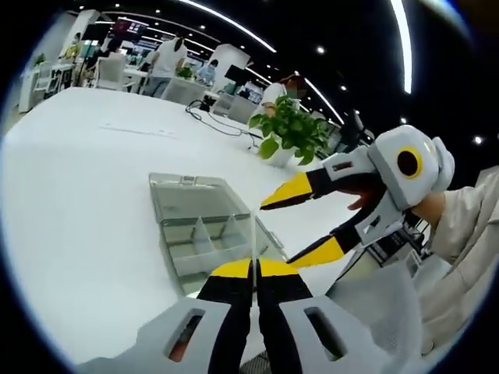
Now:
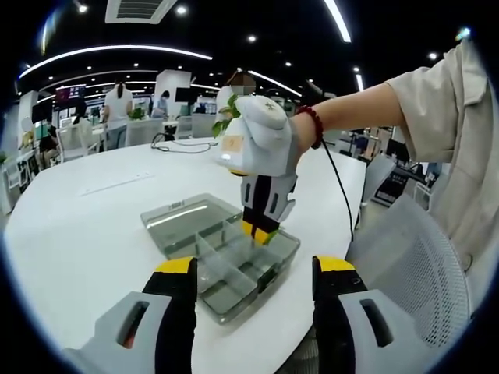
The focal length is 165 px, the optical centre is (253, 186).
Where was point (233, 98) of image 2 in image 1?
[283, 98]
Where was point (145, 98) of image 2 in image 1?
[197, 61]
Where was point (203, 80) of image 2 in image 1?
[259, 68]
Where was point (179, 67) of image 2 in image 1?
[242, 47]
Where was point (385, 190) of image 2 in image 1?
[382, 245]
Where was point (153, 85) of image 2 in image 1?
[211, 53]
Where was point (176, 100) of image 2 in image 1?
[226, 75]
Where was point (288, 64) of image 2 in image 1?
[343, 88]
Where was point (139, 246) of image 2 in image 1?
[137, 204]
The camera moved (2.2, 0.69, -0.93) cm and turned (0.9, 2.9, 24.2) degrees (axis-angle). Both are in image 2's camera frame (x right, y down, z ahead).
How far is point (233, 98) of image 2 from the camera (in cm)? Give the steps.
In image 1: (283, 98)
Lens distortion: too large to triangulate
Depth by eye ≈ 68.1 cm
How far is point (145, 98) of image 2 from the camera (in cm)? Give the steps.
In image 1: (197, 61)
Lens distortion: too large to triangulate
Depth by eye ≈ 405.3 cm
